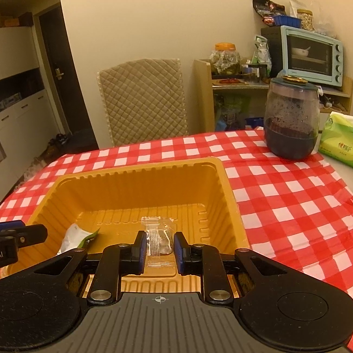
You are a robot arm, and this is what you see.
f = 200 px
[request] Is the surface at <275, 202> further back in the scene than the surface at <58, 138>? Write 1 for yes and 0 for no.
[reply] 0
[request] Verify: the surface at <32, 79> has smaller depth from the camera than the surface at <163, 287>. Write 1 for yes and 0 for no.
[reply] 0
[request] How far off is the surface at <163, 287> from the surface at <32, 79>? (Unit: inches) Round it. Just the number.
[reply] 125
[request] The surface at <248, 224> is how far from the surface at <275, 202>? (Unit: inches) Round it. Just the number.
[reply] 3
[request] nearer the camera? the surface at <149, 78> or the surface at <248, 224>
[reply] surface at <248, 224>
[request] Camera distance of the surface at <105, 154>? (Unit: inches) Round it. Just the number.
[reply] 19
[request] Taking depth into account, what's the distance between the surface at <58, 138> and the surface at <105, 154>? (Unit: inches) Round it. Just the number.
[reply] 104
